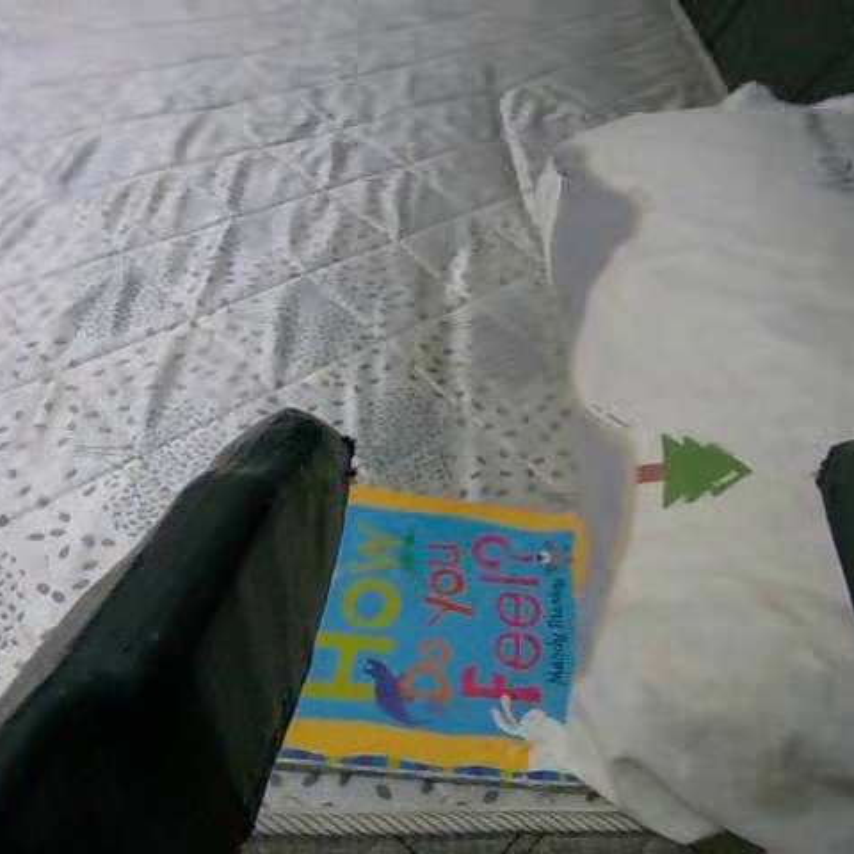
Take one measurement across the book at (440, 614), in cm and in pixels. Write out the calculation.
Physical size: about 16.9 cm
Edges: (427, 775), (450, 500)
Size in pixels = sqrt((450 - 427)^2 + (775 - 500)^2) = 276 px
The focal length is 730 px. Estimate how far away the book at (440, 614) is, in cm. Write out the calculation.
Depth = focal length * physical size / size in pixels = 730 * 16.9 / 276 = 44.7 cm
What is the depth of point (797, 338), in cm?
39.6
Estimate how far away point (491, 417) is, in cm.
54.4
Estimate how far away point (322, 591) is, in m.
0.094
